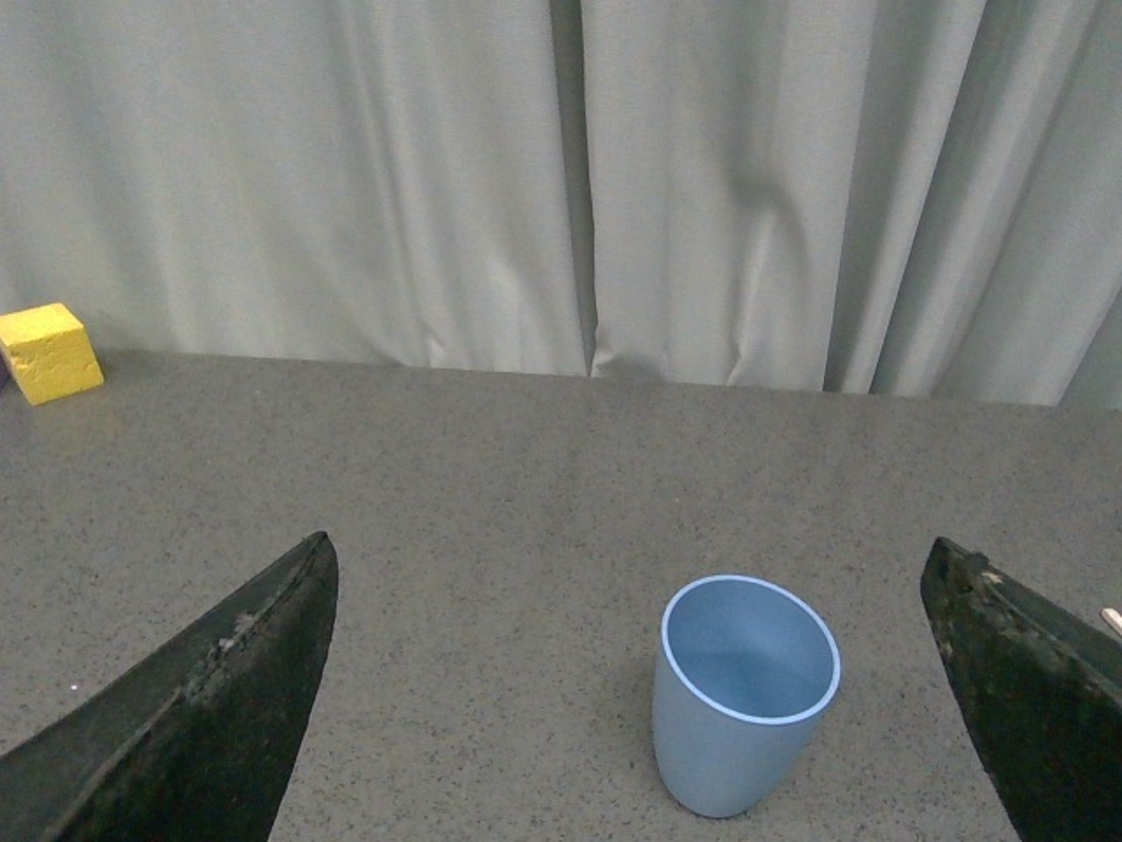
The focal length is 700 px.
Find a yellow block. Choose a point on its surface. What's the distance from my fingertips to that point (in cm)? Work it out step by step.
Where the fingertips would meet: at (631, 558), depth: about 10.2 cm
Yellow block: at (49, 353), depth: about 60.2 cm
Forward = object depth - fingertip depth = 60.2 - 10.2 = 50.0 cm
Right of the fingertips: about -45.4 cm
Down from the fingertips: about -8.6 cm
Total distance = sqrt(forward^2 + right^2 + down^2) = sqrt(50.0^2 + (-45.4)^2 + (-8.6)^2) = 68.1 cm
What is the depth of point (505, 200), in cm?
60.6
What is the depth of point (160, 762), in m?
0.062
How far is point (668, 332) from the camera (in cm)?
67.4
